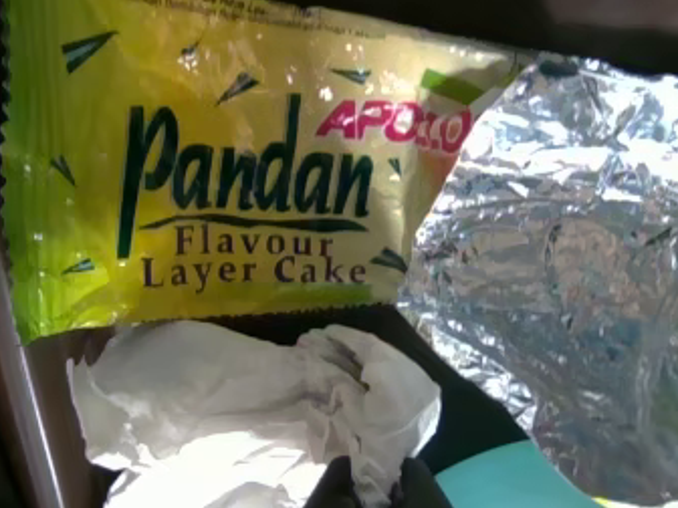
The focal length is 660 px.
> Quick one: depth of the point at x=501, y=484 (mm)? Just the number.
127
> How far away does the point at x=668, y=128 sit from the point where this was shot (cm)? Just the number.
11.1
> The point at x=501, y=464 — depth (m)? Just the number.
0.134
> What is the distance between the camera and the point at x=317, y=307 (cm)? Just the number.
12.1
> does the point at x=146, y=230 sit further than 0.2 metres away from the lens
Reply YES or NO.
NO.
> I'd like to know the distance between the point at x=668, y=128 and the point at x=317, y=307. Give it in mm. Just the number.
70
